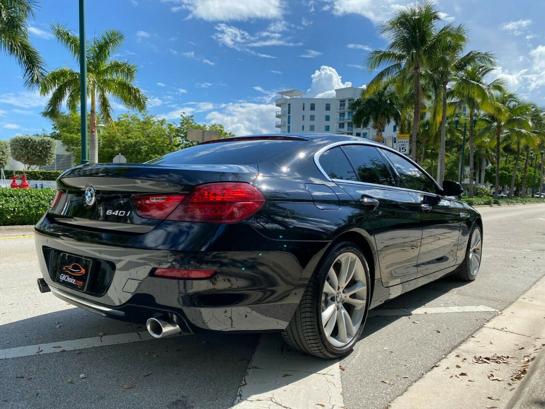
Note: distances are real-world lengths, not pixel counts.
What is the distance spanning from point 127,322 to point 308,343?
1075mm

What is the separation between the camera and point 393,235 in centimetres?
325

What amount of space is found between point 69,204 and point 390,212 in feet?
7.49

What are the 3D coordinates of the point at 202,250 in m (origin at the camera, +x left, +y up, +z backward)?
(0.36, -0.24, -2.16)

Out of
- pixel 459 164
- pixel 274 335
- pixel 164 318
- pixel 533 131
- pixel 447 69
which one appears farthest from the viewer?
pixel 459 164

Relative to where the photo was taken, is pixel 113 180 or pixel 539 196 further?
pixel 539 196

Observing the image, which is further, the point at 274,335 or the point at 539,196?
the point at 539,196

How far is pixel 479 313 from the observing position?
3955 mm

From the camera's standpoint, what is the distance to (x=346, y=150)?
3.37 m

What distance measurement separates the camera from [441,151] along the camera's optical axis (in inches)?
1058

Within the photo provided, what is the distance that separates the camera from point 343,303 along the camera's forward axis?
295 cm

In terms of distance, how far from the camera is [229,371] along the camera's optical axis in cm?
265

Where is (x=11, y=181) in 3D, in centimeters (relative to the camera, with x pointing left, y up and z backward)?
(2119, 190, -3447)

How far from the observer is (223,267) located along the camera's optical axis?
2.20 metres

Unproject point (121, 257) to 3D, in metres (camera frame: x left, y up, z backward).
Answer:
(0.82, -0.29, -2.30)

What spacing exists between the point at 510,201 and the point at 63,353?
150 feet

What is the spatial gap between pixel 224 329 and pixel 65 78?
20.6 m

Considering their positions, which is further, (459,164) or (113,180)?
(459,164)

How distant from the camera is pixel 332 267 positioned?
2.73m

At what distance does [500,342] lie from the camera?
3.26 metres

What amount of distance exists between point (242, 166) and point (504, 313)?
3017mm

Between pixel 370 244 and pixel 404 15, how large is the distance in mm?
23087

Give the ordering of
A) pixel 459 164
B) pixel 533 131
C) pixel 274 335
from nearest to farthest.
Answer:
pixel 274 335, pixel 533 131, pixel 459 164
